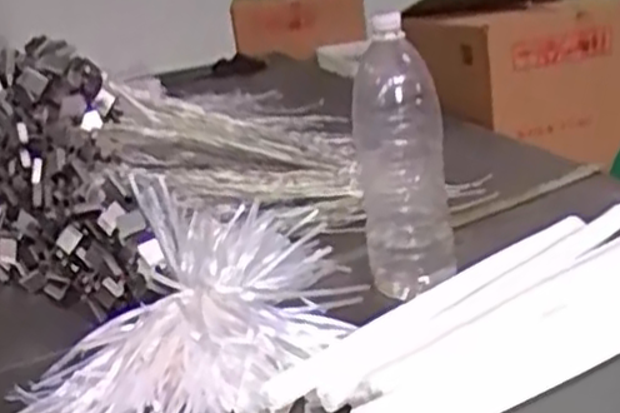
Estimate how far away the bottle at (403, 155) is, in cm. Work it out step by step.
Edge pixels: (385, 12), (414, 297)
Physical size ~ 32.9 cm
Apparent size = sqrt((414 - 385)**2 + (297 - 12)**2) = 286 px
Focal length ~ 850 px
Depth = focal length * physical size / apparent size = 850 * 32.9 / 286 = 97.8 cm
